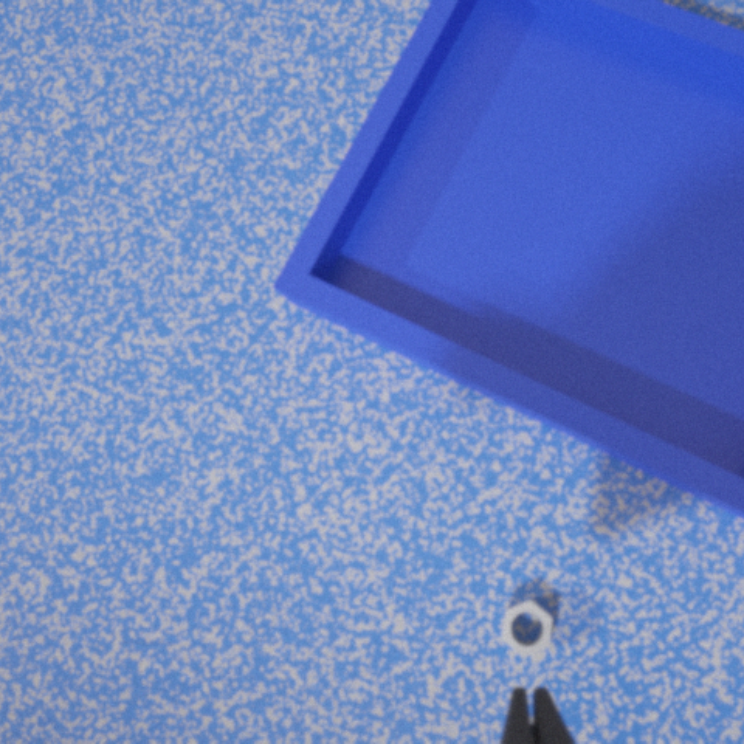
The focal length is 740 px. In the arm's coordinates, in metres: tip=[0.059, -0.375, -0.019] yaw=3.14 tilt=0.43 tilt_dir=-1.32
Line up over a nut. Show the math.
Nut: at (518, 644)
Spot straight below the gripper: (534, 670)
Gap right in the image: about -0.003 m
Gap up in the image: about 0.006 m
Image right, in the arm's axes = (cos(yaw), sin(yaw)) = (cos(3.14), sin(3.14)) = (-1.000, 0.002)
Image up, in the arm's axes = (-sin(yaw), cos(yaw)) = (-0.002, -1.000)
Move = gap right * image right + gap up * image up = -0.003 * (-1.000, 0.002) + 0.006 * (-0.002, -1.000) = (0.003, -0.006) m
New position = tip + move = (0.059, -0.375) + (0.003, -0.006) = (0.062, -0.381) m
Length of the move = sqrt(0.003^2 + (-0.006)^2) = 0.007 m
Lined up before moving (within 0.02 m)? 0.007 < 0.02, so yes
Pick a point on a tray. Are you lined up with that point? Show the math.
Tray: at (625, 230)
Spot straight below the gripper: (534, 670)
Gap right in the image: about 0.022 m
Gap up in the image: about 0.094 m
Image right, in the arm's axes = (cos(yaw), sin(yaw)) = (cos(3.14), sin(3.14)) = (-1.000, 0.002)
Image up, in the arm's axes = (-sin(yaw), cos(yaw)) = (-0.002, -1.000)
Move = gap right * image right + gap up * image up = 0.022 * (-1.000, 0.002) + 0.094 * (-0.002, -1.000) = (-0.022, -0.094) m
New position = tip + move = (0.059, -0.375) + (-0.022, -0.094) = (0.037, -0.469) m
Length of the move = sqrt((-0.022)^2 + (-0.094)^2) = 0.097 m
Lined up (within 0.02 m)? 0.097 >= 0.02, so no
